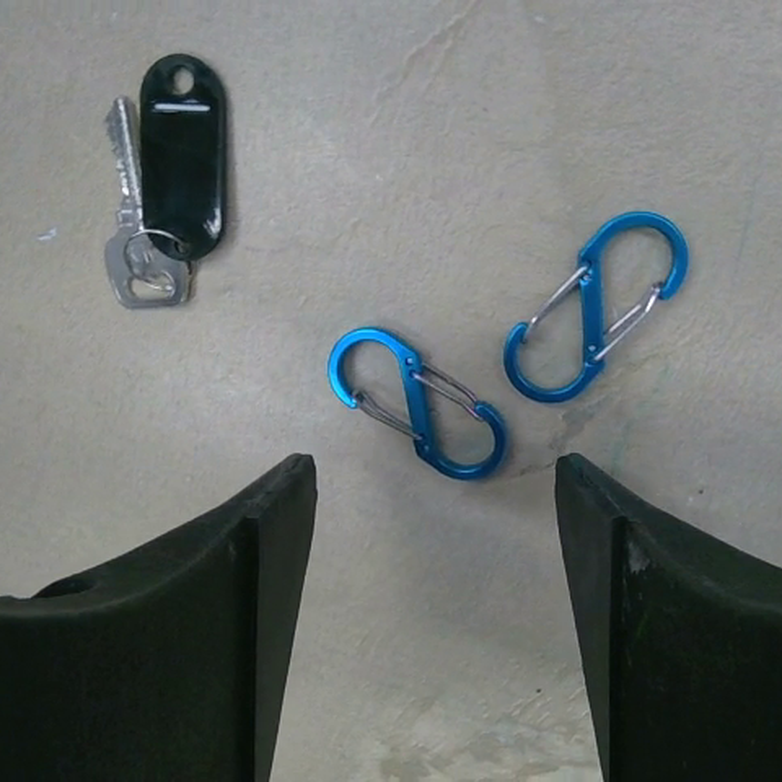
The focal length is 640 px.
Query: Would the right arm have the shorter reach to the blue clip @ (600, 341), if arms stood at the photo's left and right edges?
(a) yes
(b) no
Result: a
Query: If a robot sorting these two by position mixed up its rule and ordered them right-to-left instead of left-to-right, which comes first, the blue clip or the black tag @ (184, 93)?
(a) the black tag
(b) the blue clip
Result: b
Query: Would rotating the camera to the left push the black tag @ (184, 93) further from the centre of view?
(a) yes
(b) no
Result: b
